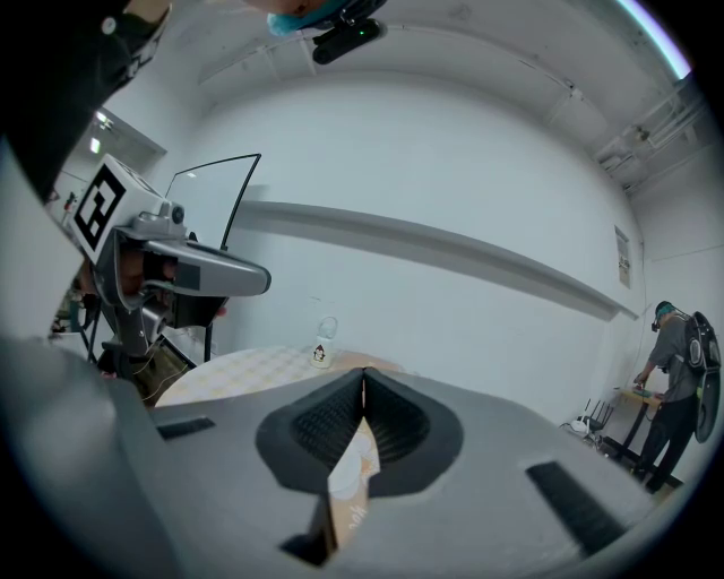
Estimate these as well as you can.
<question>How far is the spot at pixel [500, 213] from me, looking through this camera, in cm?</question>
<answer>71.5 centimetres</answer>
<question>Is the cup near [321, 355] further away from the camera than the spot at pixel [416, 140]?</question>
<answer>No</answer>
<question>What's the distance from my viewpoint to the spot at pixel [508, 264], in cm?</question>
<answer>80.9 centimetres</answer>
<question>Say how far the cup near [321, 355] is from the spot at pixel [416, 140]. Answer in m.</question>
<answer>1.245 metres</answer>
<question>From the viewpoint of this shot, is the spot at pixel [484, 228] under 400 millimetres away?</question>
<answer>No</answer>
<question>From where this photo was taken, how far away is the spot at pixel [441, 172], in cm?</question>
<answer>77.4 centimetres</answer>
